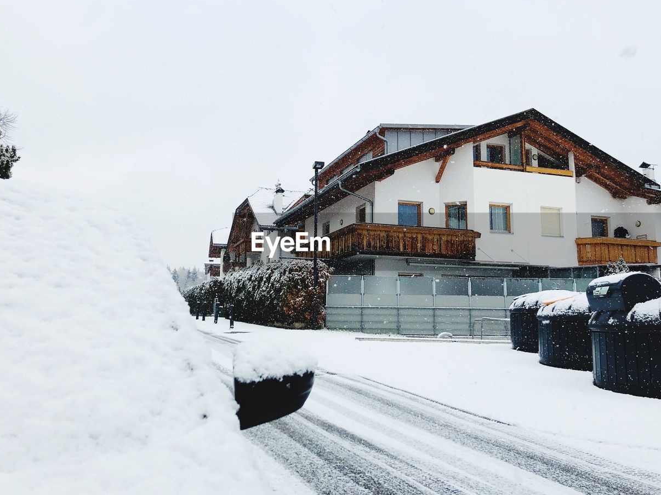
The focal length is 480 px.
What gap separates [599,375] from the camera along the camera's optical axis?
719 centimetres

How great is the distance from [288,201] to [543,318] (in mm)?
32422

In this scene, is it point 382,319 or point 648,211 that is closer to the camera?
point 382,319

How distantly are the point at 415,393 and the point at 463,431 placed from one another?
6.72 feet

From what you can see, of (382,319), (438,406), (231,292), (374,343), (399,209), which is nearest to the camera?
(438,406)

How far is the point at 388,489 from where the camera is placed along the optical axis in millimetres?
3387

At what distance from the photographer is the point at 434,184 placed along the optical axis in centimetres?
2339

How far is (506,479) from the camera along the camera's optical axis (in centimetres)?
365

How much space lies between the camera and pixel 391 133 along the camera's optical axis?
79.5 ft

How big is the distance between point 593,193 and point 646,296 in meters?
21.8

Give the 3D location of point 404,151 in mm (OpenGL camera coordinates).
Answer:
(3324, 4285, -21463)

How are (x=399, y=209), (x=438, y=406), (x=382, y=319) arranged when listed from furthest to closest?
(x=399, y=209), (x=382, y=319), (x=438, y=406)

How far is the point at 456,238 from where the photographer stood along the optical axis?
21836mm

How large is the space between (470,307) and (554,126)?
11.3m

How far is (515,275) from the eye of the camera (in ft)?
78.9

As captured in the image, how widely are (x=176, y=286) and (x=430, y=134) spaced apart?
2514 centimetres

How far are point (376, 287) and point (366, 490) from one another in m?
16.0

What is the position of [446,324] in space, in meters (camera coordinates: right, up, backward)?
(4.69, -3.11, -19.46)

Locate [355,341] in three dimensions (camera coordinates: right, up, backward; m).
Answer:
(0.77, -2.92, -14.90)

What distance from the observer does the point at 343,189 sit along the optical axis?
72.0 feet

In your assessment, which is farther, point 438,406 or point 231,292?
point 231,292

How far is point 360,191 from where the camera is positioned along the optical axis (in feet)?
77.5

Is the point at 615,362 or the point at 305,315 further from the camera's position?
the point at 305,315
